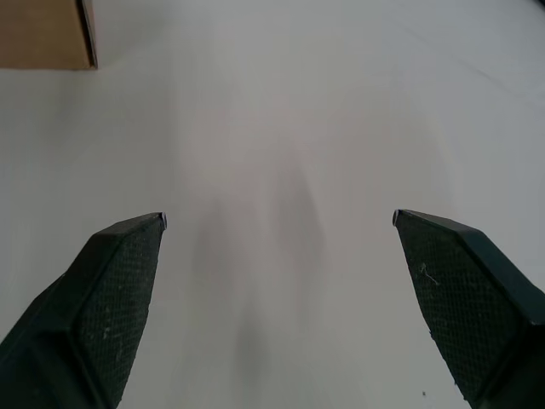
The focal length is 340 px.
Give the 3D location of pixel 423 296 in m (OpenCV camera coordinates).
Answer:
(0.040, 0.024, 0.085)

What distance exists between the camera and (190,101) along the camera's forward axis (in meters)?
0.182

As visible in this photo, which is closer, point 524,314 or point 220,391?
point 524,314

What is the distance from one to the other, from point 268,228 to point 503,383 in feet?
0.345

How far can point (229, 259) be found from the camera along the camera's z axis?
142 mm

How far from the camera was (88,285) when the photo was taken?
0.061 metres

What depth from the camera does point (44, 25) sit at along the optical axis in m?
0.137

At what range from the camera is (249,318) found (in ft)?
0.428

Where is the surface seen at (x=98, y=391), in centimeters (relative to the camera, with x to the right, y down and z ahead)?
(-3.1, 3.5, 6.2)

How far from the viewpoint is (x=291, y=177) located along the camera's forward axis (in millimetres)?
173

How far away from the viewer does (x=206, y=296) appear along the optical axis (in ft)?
0.424

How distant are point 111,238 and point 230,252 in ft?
0.246

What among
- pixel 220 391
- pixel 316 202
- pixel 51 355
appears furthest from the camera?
pixel 316 202

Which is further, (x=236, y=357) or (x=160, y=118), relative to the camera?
(x=160, y=118)

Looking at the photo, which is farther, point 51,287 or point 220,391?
point 220,391

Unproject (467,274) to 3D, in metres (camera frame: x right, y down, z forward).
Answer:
(0.041, 0.015, 0.068)

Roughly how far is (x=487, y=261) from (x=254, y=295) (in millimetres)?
89

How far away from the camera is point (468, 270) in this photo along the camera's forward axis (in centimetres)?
6.8

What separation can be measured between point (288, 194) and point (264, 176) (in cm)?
1.5

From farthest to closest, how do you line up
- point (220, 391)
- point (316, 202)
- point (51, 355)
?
point (316, 202)
point (220, 391)
point (51, 355)

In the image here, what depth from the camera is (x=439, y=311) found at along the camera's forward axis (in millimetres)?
78
